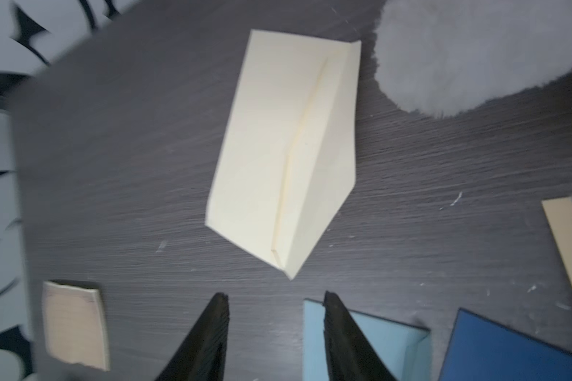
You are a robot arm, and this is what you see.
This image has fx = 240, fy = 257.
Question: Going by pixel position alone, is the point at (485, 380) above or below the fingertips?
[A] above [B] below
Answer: [B]

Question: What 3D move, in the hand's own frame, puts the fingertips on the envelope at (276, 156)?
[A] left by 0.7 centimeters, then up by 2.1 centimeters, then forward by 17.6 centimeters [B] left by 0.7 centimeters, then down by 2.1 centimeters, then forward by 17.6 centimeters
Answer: [B]

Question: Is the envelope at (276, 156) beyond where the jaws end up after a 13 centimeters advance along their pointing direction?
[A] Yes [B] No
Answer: [A]

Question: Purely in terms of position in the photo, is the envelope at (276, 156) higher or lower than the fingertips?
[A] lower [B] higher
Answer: [B]

